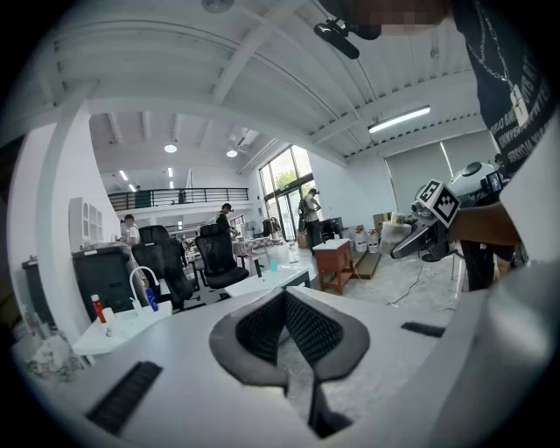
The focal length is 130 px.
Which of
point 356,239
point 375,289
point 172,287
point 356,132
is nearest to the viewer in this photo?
point 172,287

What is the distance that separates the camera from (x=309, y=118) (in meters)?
1.916

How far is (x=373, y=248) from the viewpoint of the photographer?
302.9cm

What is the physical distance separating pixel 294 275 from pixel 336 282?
4.197 feet

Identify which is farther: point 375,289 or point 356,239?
point 356,239

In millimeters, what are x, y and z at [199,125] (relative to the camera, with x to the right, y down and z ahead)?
(-3679, -4354, 4528)

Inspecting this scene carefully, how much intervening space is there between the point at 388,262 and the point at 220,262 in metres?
3.365

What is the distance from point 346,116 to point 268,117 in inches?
54.71

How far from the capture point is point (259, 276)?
1282 mm

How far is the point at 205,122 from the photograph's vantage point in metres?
4.513

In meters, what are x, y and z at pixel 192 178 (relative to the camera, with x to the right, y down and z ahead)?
(-4.827, -2.458, 6.212)

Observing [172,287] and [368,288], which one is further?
[368,288]

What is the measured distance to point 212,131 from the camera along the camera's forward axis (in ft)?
16.372

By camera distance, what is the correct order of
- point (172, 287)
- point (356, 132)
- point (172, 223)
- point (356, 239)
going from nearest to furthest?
point (172, 287)
point (356, 132)
point (356, 239)
point (172, 223)

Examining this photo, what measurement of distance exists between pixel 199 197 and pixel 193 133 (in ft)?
10.545

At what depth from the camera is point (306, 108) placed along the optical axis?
65.34 inches

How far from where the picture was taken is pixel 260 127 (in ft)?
5.438

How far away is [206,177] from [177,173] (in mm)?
2162

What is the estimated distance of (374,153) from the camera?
10.517 feet

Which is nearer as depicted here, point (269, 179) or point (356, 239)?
point (356, 239)

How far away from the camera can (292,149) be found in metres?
5.641

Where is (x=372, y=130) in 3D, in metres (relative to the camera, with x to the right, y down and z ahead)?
(1.638, -1.676, 1.828)

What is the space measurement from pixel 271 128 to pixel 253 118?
0.344 metres
